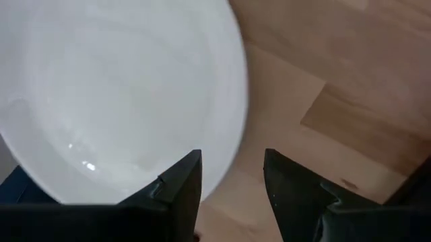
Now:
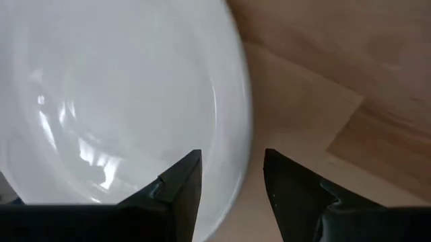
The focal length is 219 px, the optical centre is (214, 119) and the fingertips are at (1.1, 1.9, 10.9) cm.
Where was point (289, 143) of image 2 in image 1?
[271, 117]
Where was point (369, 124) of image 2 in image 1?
[329, 102]
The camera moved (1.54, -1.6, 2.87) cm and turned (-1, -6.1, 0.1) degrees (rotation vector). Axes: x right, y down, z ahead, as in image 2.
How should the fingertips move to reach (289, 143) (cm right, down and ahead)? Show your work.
In image 1: (271, 117)
Lens distortion: small
With the camera's turn undone = (271, 117) rotated by (1, 6.1, -0.1) degrees = (297, 113)
Disparity in y = 113 - 143 = -30 px
Pixels from centre = 113 - 119 = -6 px
Depth = (focal length * move down - pixels from centre * move ahead) / disparity = (219 * (-1.6) - (-6) * 2.87) / (-30) = (-350.4 - (-17.22)) / (-30) = -333.18 / (-30) = 11.1 cm
Right of the camera = (x - centre x) * depth / focal length = (289 - 214) * 11.1 / 219 = 3.8 cm
Down from the camera = (y - centre y) * depth / focal length = (143 - 119) * 11.1 / 219 = 1.2 cm
Offset = (right, down, depth) - fingertips = (3.8, 1.2, 11.1) - (1.1, 1.9, 10.9) = (2.7, -0.7, 0.2) cm
If I closed now, would that point be between the fingertips? maybe
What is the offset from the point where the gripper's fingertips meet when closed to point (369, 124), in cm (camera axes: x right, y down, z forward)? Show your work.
In image 1: (329, 102)
Lens distortion: small
With the camera's turn undone = (329, 102) rotated by (1, 6.1, -0.1) degrees = (361, 97)
Disparity in y = 97 - 124 = -27 px
Pixels from centre = 97 - 119 = -22 px
Depth = (focal length * move down - pixels from centre * move ahead) / disparity = (219 * (-1.6) - (-22) * 2.87) / (-27) = (-350.4 - (-63.14)) / (-27) = -287.26 / (-27) = 10.6 cm
Right of the camera = (x - centre x) * depth / focal length = (369 - 214) * 10.6 / 219 = 7.5 cm
Down from the camera = (y - centre y) * depth / focal length = (124 - 119) * 10.6 / 219 = 0.2 cm
Offset = (right, down, depth) - fingertips = (7.5, 0.2, 10.6) - (1.1, 1.9, 10.9) = (6.4, -1.7, -0.3) cm
If I closed now, would that point be between the fingertips? no
